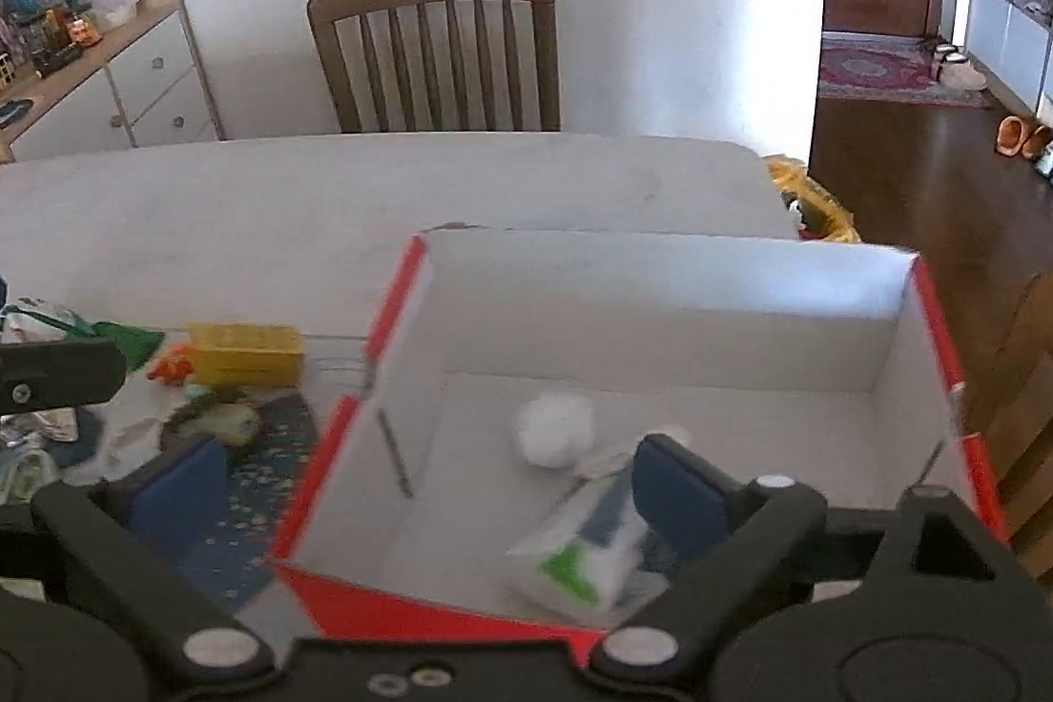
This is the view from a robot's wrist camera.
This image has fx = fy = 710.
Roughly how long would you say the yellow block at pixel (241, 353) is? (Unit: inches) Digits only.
3.0
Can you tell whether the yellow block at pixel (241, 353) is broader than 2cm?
yes
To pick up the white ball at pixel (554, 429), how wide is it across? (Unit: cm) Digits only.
4.4
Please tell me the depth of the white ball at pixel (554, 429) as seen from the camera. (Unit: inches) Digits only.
14.7
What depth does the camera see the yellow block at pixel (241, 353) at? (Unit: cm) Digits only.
43.7
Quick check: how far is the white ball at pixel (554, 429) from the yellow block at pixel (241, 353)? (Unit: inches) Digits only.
7.9
